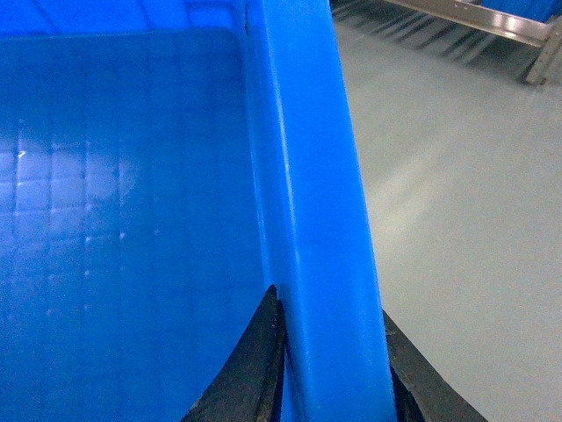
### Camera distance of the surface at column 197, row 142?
230 millimetres

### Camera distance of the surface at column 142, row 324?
203 millimetres

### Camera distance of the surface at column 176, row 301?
207 millimetres

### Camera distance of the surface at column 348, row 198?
69 millimetres

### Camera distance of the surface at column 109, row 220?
217 millimetres

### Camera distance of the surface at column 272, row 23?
78 millimetres

